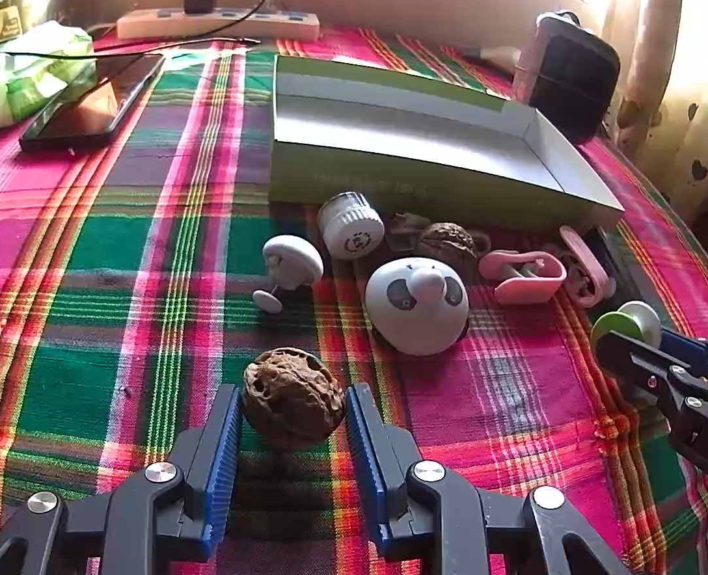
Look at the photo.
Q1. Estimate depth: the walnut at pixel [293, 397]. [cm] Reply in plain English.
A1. 10.5 centimeters or so.

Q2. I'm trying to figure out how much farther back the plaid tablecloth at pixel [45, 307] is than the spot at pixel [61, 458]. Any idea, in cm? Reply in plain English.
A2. 3.3 centimeters behind.

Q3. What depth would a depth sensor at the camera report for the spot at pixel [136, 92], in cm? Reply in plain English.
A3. Maybe 23.9 centimeters.

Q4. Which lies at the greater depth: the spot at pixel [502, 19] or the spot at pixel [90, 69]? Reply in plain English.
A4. Looks like the spot at pixel [502, 19].

